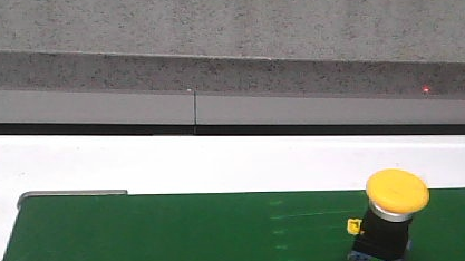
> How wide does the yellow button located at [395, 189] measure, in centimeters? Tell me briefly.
The real width of the yellow button located at [395, 189] is roughly 3.9cm.
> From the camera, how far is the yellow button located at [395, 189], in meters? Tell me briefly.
The yellow button located at [395, 189] appears at a camera distance of 0.340m.
